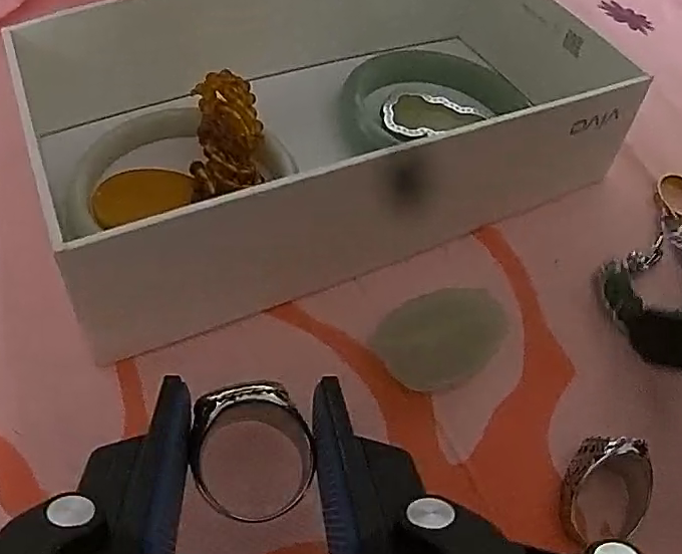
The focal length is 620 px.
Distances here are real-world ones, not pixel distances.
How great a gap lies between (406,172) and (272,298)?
4.7cm

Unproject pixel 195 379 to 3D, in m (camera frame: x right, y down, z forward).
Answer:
(-0.035, 0.026, 0.147)

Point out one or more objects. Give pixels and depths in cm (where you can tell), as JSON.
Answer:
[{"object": "amber bead strand", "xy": [226, 135]}, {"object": "pale bangle", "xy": [84, 182]}, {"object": "white box", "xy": [351, 221], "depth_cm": 15.0}, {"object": "green bangle", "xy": [436, 100]}, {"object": "silver ring", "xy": [253, 452]}]

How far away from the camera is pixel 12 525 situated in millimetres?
68

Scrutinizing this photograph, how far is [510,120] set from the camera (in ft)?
0.50

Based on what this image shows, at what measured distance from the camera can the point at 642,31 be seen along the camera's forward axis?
29.4 cm

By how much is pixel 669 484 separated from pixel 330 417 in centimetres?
10.4

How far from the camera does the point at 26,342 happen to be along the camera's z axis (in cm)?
14.5

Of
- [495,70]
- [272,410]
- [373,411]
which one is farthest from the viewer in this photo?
[495,70]

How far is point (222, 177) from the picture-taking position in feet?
0.54

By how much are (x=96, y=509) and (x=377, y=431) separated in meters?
0.08

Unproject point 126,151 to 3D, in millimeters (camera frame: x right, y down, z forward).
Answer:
(-68, -40, 187)

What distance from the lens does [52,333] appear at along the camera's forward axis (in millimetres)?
148

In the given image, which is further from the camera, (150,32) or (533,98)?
(533,98)

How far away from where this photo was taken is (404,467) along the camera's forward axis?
94 millimetres

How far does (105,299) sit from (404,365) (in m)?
0.08

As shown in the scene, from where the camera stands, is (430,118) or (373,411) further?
(430,118)

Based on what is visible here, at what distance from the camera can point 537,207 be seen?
0.20 meters
